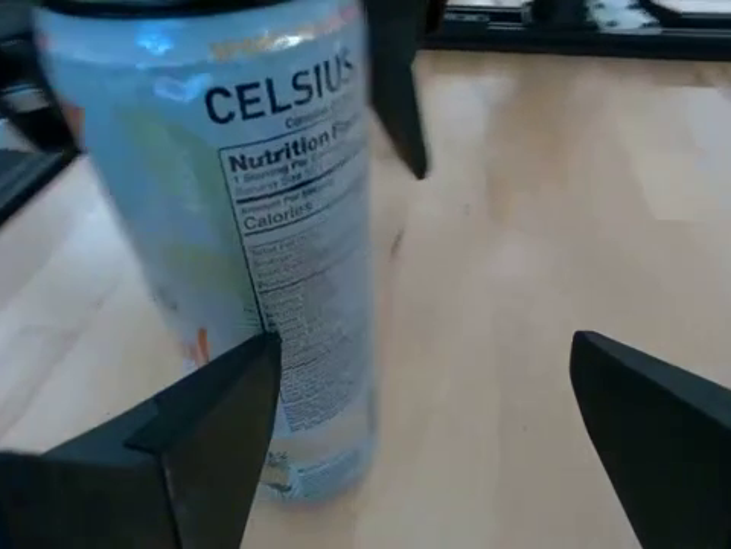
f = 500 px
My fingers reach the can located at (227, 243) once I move four centimetres to the left, three centimetres up and zero centimetres back.
